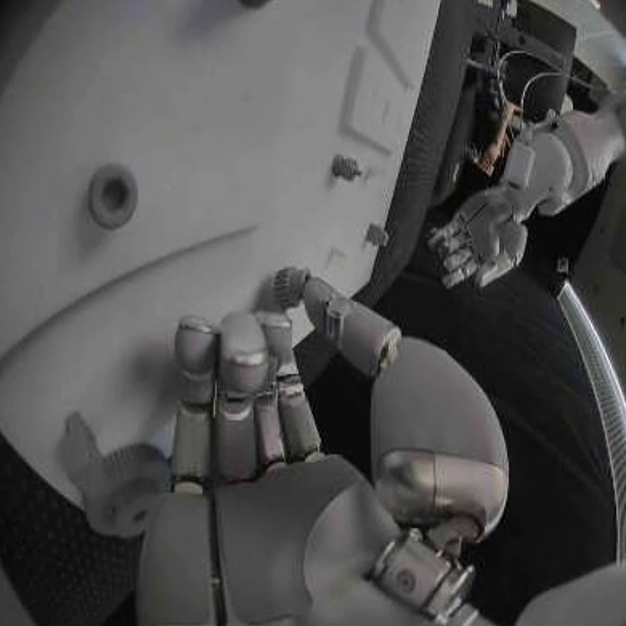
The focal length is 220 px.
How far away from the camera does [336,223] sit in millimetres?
186

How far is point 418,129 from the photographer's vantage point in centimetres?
26.2

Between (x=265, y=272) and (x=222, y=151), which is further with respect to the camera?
(x=265, y=272)

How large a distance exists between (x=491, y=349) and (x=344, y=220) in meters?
1.337

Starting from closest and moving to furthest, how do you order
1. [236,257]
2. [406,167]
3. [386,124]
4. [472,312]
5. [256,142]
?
1. [256,142]
2. [236,257]
3. [386,124]
4. [406,167]
5. [472,312]

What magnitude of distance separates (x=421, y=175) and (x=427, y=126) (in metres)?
0.097

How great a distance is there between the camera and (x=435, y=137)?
36.0cm

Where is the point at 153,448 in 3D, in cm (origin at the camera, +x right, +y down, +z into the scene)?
(-9.9, 6.4, 10.0)

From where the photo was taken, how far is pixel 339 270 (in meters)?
0.233

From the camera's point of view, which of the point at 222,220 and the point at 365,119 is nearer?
the point at 222,220

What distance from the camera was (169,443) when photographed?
0.117 metres

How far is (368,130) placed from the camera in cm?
15.0

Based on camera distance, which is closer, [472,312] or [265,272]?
[265,272]

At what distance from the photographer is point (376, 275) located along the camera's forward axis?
389 mm

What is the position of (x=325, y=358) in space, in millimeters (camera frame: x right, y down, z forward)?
(19, 57, 332)

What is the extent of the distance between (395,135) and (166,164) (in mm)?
225

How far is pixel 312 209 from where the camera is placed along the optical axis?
0.151 metres

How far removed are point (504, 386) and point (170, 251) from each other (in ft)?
4.472

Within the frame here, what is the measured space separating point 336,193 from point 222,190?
11.1 centimetres

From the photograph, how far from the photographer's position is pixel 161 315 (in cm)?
8.7

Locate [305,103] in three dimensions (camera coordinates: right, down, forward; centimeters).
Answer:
(-0.5, -9.4, 10.1)

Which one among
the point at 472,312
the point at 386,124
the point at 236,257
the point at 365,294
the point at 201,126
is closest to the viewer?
the point at 201,126
